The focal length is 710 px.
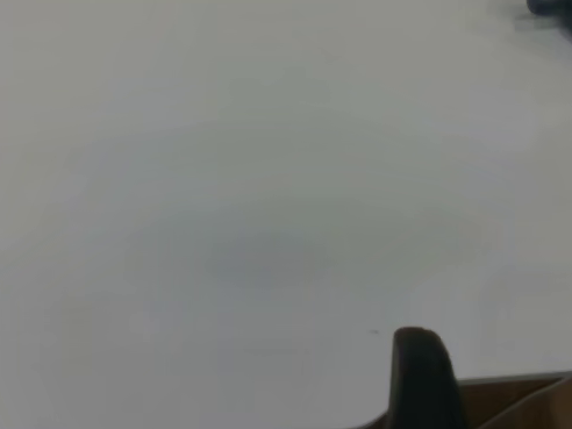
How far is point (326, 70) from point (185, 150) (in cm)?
13.1

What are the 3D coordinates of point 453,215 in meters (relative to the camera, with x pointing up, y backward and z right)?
(-0.001, -0.513, 0.122)

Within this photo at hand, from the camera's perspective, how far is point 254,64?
22.50 inches

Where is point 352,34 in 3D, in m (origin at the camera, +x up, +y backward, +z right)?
(0.148, -0.585, 0.055)

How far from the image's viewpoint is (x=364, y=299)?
486 mm

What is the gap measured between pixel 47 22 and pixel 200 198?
0.207 metres

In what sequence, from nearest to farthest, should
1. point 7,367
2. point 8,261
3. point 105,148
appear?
point 7,367, point 8,261, point 105,148

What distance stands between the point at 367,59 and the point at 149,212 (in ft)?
0.700

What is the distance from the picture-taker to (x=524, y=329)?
1.565 ft

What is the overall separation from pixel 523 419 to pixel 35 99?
1.157 meters

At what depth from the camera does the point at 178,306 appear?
19.09 inches

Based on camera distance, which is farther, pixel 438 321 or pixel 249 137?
pixel 249 137

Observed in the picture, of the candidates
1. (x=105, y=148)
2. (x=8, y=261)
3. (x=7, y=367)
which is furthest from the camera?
(x=105, y=148)

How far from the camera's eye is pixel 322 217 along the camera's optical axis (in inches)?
20.21

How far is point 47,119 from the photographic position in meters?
0.549

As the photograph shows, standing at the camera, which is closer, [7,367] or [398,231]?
[7,367]

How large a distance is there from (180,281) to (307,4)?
0.263 metres

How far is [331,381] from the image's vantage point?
0.462 meters

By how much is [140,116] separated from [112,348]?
181mm

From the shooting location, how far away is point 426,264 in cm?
49.7

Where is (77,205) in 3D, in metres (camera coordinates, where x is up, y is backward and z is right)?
(0.007, -0.518, -0.150)

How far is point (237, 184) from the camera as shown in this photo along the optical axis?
20.67 inches
